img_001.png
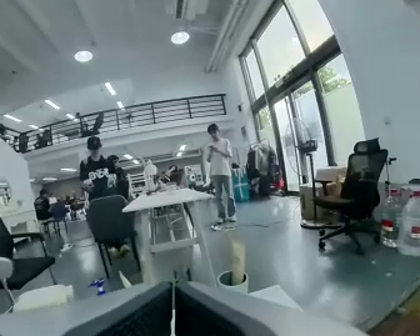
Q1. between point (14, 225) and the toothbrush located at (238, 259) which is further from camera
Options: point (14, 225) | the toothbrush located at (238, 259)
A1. point (14, 225)

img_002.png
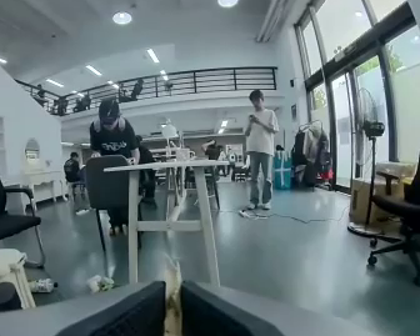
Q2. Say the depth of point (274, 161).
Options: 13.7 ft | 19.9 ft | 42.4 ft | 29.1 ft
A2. 13.7 ft

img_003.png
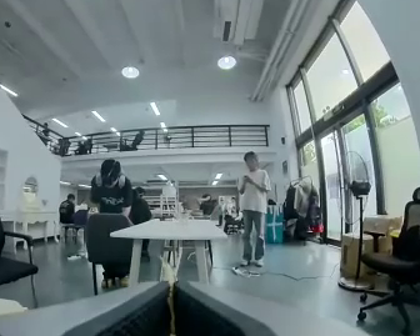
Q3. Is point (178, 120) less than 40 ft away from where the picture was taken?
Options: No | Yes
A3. Yes

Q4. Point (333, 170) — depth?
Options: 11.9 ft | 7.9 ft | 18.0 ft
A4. 11.9 ft

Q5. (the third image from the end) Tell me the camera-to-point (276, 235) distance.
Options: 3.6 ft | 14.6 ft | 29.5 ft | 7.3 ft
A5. 7.3 ft

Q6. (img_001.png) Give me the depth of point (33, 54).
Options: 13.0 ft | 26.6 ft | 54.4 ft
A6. 13.0 ft

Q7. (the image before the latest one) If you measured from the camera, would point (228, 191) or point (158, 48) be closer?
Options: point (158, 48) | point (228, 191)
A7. point (228, 191)

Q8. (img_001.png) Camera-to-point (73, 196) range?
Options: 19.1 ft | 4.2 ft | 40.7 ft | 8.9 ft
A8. 19.1 ft

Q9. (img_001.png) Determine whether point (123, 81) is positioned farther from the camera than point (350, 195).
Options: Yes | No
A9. Yes

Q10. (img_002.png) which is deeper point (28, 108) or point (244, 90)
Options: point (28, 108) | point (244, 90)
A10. point (244, 90)

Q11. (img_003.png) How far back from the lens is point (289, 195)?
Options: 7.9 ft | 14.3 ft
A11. 14.3 ft

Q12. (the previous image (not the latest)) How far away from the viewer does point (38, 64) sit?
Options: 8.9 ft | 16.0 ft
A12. 16.0 ft

